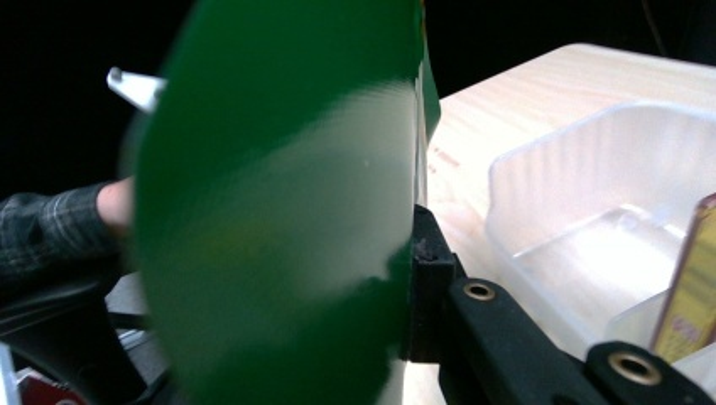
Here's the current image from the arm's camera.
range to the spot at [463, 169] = 40 cm
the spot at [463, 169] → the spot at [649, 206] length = 17 cm
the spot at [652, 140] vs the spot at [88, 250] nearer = the spot at [652, 140]
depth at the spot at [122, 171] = 81 cm
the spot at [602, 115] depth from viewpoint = 26 cm
